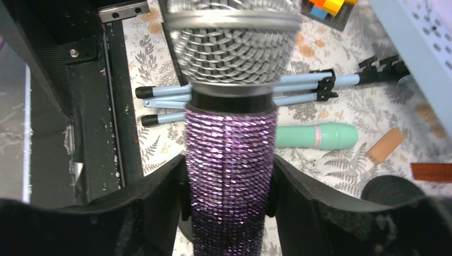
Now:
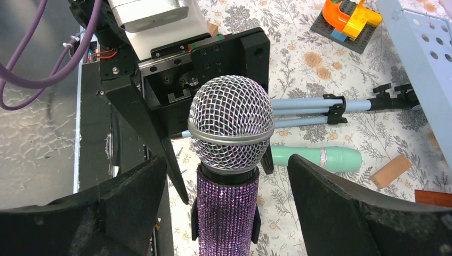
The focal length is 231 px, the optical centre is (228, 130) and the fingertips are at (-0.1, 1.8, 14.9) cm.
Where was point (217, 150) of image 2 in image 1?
[223, 43]
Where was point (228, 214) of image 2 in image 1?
[241, 162]
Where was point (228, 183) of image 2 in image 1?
[238, 111]
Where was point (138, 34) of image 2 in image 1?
out of view
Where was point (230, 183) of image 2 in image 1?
[241, 111]
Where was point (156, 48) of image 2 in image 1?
out of view
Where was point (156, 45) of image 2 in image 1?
out of view
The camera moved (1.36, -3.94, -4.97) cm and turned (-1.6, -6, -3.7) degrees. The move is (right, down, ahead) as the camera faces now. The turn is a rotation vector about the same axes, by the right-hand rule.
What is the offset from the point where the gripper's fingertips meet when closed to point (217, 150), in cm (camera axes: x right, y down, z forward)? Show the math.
Match in image 1: (223, 43)
Lens distortion: small
With the camera's turn undone = (223, 43) rotated by (1.6, 6, 3.7) degrees = (253, 36)
Disparity in y = 36 - 150 = -114 px
Pixels from centre = 36 - 130 = -94 px
Depth = (focal length × move down - pixels from centre × move ahead) / disparity = (231 × (-3.94) - (-94) × (-4.97)) / (-114) = (-910.14 - 467.18) / (-114) = -1377.32 / (-114) = 12.1 cm
Right of the camera = (x - centre x) × depth / focal length = (217 - 228) × 12.1 / 231 = -0.6 cm
Down from the camera = (y - centre y) × depth / focal length = (150 - 130) × 12.1 / 231 = 1.0 cm
Offset = (right, down, depth) - fingertips = (-0.6, 1.0, 12.1) - (-0.1, 1.8, 14.9) = (-0.5, -0.8, -2.8) cm
Between the fingers? no
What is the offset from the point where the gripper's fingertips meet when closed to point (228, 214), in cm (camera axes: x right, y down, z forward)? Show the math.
Match in image 1: (241, 162)
Lens distortion: small
With the camera's turn undone = (241, 162) rotated by (1.6, 6, 3.7) degrees = (263, 157)
Disparity in y = 157 - 214 = -57 px
Pixels from centre = 157 - 130 = 27 px
Depth = (focal length × move down - pixels from centre × move ahead) / disparity = (231 × (-3.94) - 27 × (-4.97)) / (-57) = (-910.14 - (-134.19)) / (-57) = -775.95 / (-57) = 13.6 cm
Right of the camera = (x - centre x) × depth / focal length = (228 - 228) × 13.6 / 231 = 0.0 cm
Down from the camera = (y - centre y) × depth / focal length = (214 - 130) × 13.6 / 231 = 4.9 cm
Offset = (right, down, depth) - fingertips = (0.0, 4.9, 13.6) - (-0.1, 1.8, 14.9) = (0.1, 3.1, -1.3) cm
Between the fingers? maybe
